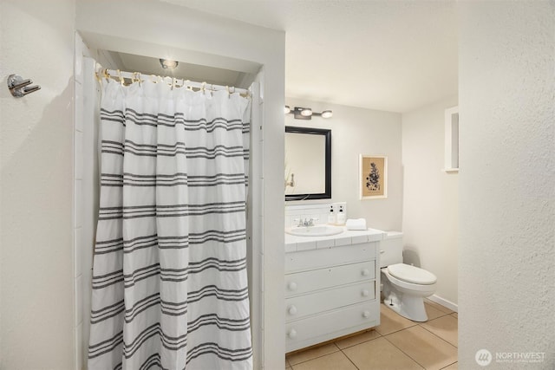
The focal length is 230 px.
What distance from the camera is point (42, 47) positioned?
78 cm

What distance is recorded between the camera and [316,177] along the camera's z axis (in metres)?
2.56

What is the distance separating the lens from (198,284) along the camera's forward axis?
126cm

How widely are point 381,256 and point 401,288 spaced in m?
0.41

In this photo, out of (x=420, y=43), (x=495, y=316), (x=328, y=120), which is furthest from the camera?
(x=328, y=120)

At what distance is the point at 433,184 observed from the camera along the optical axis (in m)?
2.71

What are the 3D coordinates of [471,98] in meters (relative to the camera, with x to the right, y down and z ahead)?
(0.80, -0.36, 0.95)

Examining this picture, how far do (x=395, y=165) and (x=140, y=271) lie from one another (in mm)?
3033

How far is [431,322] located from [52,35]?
3382 millimetres

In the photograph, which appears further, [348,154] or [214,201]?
[348,154]

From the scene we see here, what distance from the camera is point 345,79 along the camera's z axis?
205cm

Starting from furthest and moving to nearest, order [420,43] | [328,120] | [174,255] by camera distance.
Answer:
[328,120] > [420,43] > [174,255]

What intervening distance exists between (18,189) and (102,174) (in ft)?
1.39

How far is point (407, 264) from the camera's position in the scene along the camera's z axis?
2.81m

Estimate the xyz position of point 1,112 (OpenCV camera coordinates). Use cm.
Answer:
(-73, -19, 61)

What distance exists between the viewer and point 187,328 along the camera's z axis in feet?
4.02

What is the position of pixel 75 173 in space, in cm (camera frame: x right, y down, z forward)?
(-89, -5, 101)

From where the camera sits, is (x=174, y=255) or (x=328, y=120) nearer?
(x=174, y=255)

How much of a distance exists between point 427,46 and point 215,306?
213 centimetres

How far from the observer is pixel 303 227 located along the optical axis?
2.34 metres

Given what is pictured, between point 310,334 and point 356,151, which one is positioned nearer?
point 310,334

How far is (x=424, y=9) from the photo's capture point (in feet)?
3.96

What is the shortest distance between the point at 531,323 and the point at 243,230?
1169mm
